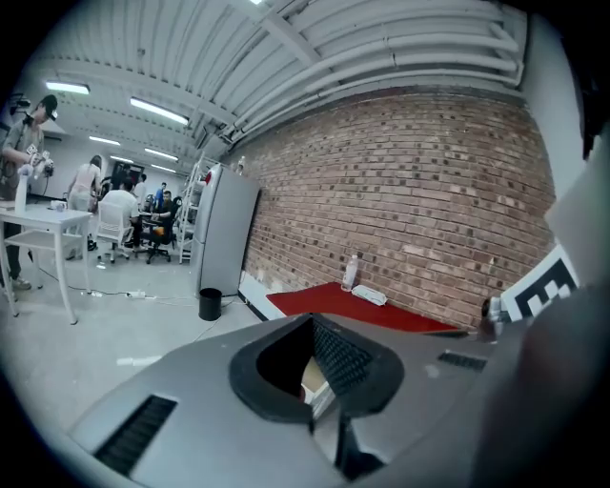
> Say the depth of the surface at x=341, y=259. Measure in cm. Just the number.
100
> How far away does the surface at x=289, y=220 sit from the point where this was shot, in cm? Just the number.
136
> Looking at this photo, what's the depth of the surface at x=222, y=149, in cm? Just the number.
277
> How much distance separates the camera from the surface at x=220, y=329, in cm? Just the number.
108
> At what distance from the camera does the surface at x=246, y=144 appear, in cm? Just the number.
232
